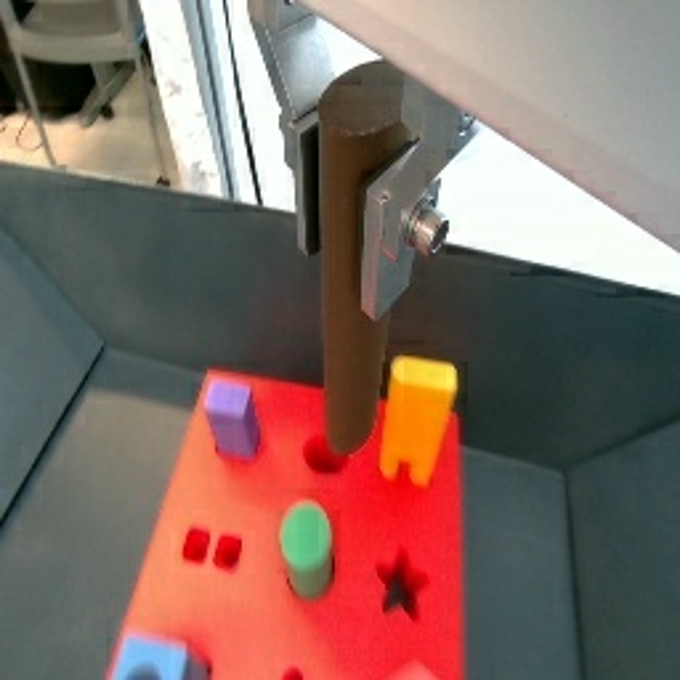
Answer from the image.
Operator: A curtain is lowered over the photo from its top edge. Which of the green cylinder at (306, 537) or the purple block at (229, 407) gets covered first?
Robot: The purple block
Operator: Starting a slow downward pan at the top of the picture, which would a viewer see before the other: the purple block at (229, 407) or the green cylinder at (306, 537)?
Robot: The purple block
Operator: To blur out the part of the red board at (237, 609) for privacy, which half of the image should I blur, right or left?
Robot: Left
